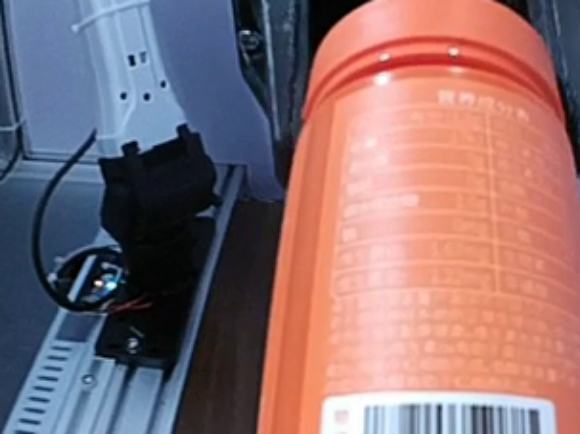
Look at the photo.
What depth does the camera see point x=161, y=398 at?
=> ~48.3 centimeters.
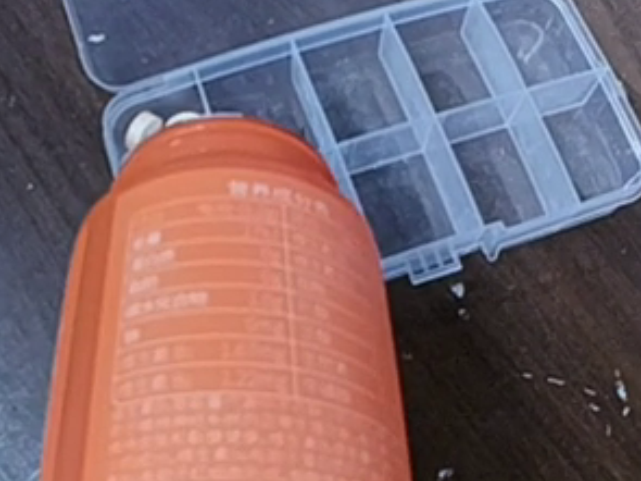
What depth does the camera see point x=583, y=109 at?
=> ~18.0 centimeters.
